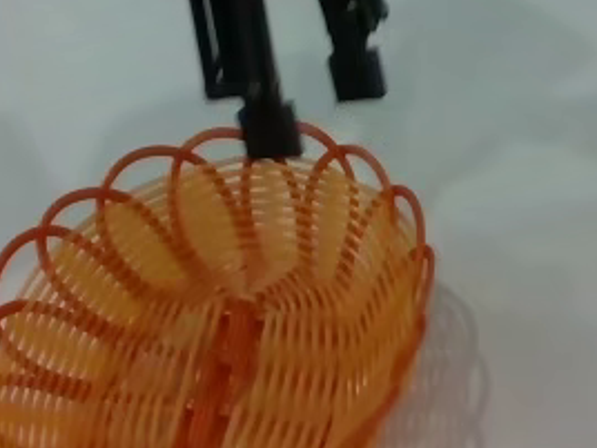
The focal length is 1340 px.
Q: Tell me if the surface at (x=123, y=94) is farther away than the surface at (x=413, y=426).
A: Yes
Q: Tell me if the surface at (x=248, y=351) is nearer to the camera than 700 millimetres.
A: Yes
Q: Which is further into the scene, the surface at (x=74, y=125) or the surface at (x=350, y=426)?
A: The surface at (x=74, y=125)
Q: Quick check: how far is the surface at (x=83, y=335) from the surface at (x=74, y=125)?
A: 161 millimetres
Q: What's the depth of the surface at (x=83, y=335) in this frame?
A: 464 millimetres
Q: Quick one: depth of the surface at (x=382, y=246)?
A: 460 millimetres
